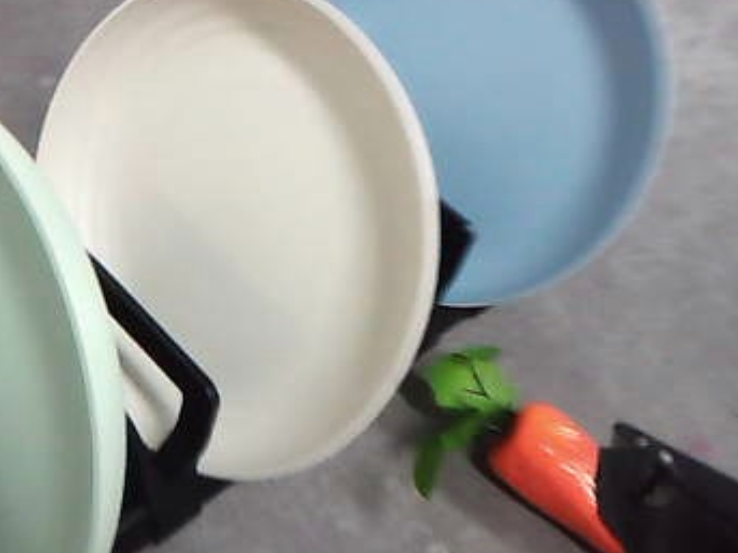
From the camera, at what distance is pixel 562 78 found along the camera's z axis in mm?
489

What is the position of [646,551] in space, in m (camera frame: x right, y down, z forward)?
(0.034, 0.034, 0.124)

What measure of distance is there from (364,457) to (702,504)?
360mm

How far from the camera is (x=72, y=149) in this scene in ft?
1.396

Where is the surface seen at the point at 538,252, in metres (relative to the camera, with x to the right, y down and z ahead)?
(0.083, -0.012, 0.489)

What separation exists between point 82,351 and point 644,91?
0.308 meters

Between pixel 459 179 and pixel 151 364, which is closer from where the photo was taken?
pixel 151 364

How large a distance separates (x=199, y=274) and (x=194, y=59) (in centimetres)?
9.1

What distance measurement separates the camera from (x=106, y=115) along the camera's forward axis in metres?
0.422

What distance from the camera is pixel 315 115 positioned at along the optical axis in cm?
37.9

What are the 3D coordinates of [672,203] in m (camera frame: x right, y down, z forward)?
(0.195, -0.048, 0.655)

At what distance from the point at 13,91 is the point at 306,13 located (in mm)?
294

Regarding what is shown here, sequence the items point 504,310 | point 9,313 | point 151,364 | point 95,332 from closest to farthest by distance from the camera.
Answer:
point 95,332, point 9,313, point 151,364, point 504,310

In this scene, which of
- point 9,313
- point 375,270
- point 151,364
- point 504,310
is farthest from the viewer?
point 504,310

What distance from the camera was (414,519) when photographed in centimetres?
44.8

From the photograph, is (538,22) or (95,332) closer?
(95,332)

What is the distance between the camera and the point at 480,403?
0.465 metres

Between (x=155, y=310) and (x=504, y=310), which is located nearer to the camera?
(x=155, y=310)

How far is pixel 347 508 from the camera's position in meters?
0.444

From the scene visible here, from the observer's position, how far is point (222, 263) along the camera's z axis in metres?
0.403

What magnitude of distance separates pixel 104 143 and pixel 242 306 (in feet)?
0.330

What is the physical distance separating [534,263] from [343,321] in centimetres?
14.9

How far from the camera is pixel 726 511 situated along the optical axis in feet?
0.357
